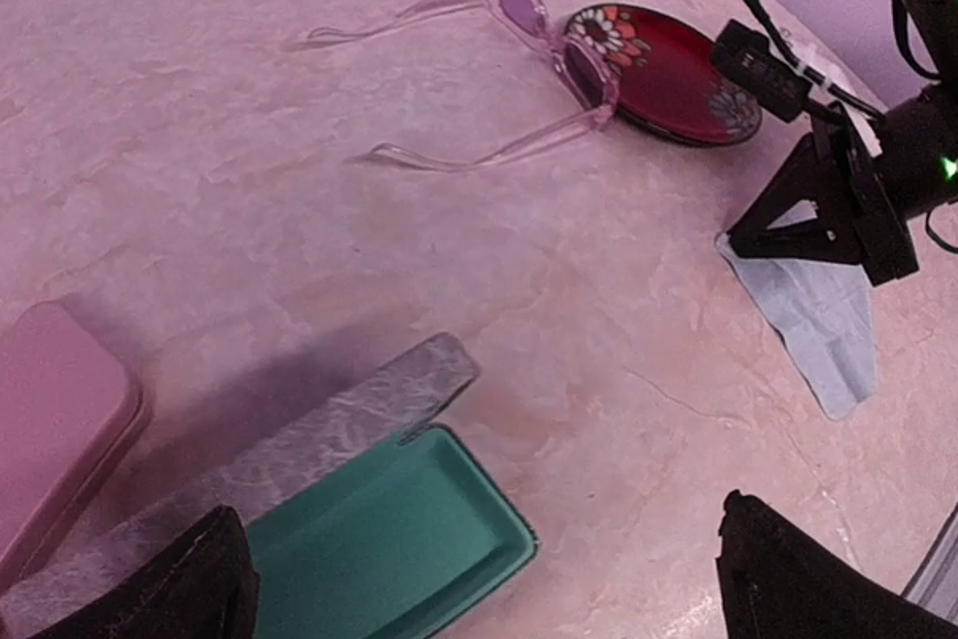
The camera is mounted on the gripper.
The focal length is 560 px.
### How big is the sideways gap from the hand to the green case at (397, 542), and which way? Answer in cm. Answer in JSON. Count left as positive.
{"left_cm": 3.2}

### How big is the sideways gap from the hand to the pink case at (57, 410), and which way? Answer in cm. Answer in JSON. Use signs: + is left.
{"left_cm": 15.8}

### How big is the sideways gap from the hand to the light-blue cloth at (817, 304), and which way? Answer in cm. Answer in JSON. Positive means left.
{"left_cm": -21.0}

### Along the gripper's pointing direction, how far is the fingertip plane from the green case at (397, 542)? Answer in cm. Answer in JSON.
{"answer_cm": 6.6}

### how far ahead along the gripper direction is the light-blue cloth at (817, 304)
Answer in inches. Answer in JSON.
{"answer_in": 7.8}

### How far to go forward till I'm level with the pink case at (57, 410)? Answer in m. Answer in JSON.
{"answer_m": 0.061}

